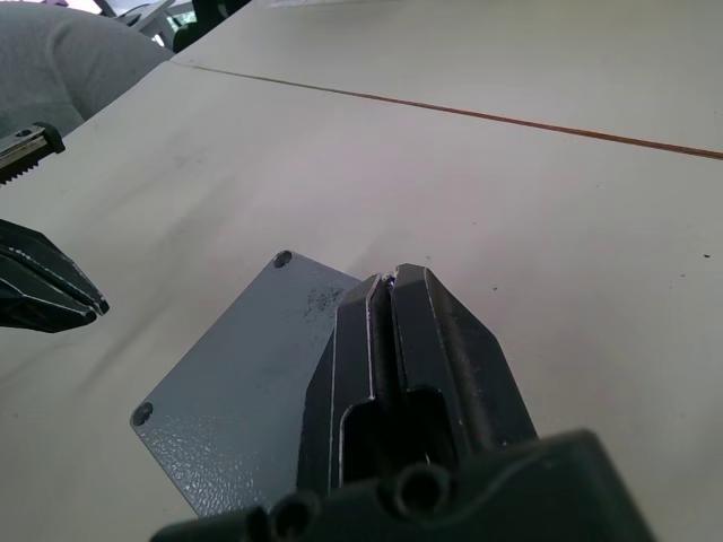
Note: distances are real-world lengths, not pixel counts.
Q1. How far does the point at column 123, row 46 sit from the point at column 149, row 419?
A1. 918 mm

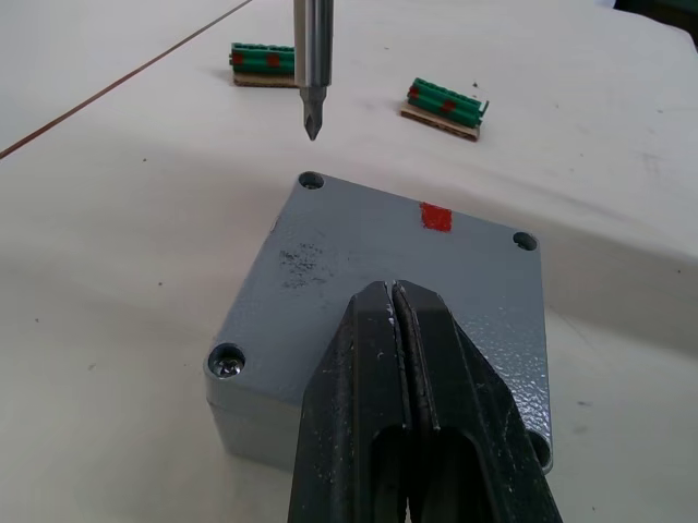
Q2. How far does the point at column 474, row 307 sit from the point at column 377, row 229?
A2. 35 mm

